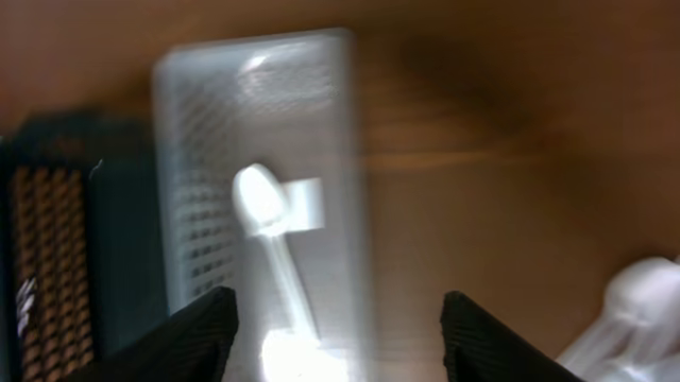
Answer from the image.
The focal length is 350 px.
* **measured depth of the spoon at x=266, y=212:** 299 millimetres
* **measured depth of the spot at pixel x=214, y=172:** 293 millimetres
* **measured depth of the container at x=202, y=159:** 274 millimetres
* **measured depth of the spot at pixel x=278, y=193:** 300 millimetres
* **measured depth of the spot at pixel x=593, y=162:** 297 millimetres
* **measured depth of the spot at pixel x=172, y=352:** 65 millimetres
* **range to the spot at pixel x=264, y=131:** 311 millimetres
